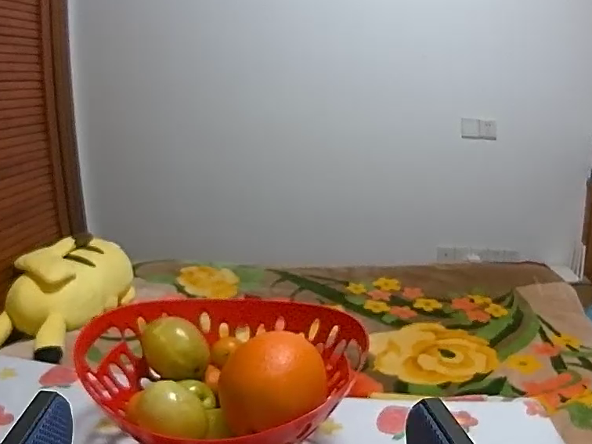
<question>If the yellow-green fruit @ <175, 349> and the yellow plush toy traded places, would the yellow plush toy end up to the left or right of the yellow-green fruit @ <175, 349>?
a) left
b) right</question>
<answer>b</answer>
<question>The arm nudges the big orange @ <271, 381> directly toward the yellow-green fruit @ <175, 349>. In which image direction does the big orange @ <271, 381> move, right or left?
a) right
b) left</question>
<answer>b</answer>
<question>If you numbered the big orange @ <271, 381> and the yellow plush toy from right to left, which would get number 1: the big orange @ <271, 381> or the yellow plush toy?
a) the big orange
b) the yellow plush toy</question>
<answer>a</answer>
